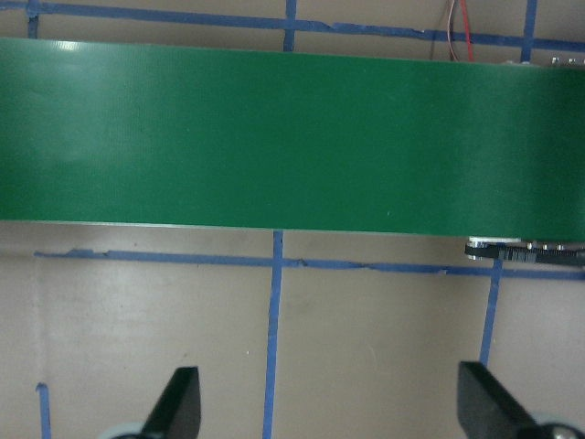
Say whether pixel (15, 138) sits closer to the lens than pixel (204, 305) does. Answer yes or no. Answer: yes
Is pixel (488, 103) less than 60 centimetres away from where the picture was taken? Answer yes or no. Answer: yes
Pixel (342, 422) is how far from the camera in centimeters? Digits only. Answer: 48.5
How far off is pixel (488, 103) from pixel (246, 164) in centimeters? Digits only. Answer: 21.1
